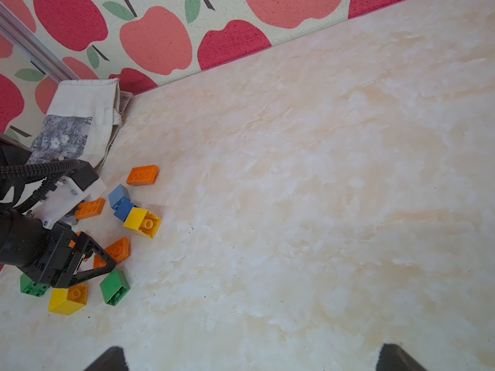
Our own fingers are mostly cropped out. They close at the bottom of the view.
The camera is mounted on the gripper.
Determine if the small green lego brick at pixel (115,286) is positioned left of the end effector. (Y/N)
Y
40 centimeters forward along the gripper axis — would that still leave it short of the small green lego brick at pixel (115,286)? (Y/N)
N
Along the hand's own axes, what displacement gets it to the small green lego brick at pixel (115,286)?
left 19.2 centimeters, then down 17.3 centimeters, then forward 23.0 centimeters
